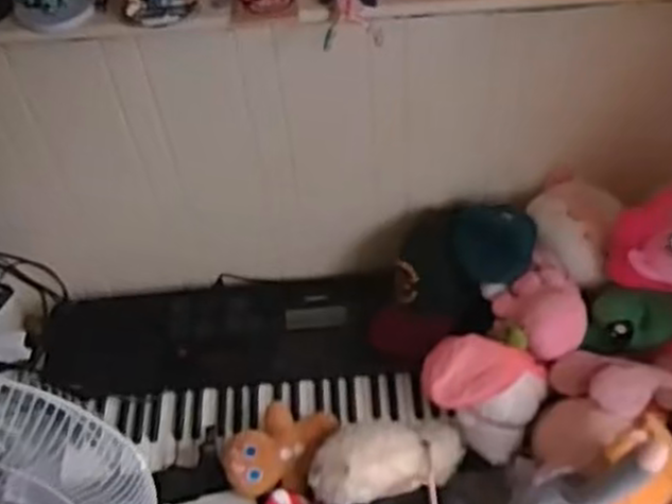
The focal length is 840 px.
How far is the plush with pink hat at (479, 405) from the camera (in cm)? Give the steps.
Endpoints: (427, 356), (524, 437)
Actual size ≈ 19.1 cm
Size in the image = √((524 - 427)² + (437 - 356)²) = 126 px
Distance from the camera = focal length · actual size / size in the image = 840 · 19.1 / 126 = 127.3 cm
